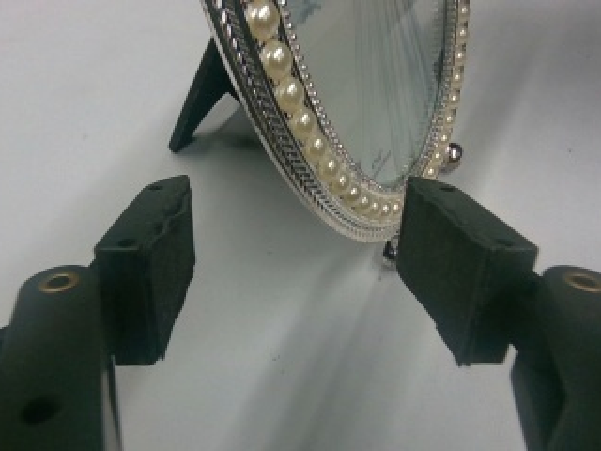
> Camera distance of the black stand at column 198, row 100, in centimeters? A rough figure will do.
~17 centimeters
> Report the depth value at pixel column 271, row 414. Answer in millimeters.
~130 millimeters
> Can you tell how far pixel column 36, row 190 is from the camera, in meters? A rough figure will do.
~0.18 meters
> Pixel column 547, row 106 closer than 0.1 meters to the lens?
no
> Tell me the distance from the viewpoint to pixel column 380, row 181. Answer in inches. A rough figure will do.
~5 inches
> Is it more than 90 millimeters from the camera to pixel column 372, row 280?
yes
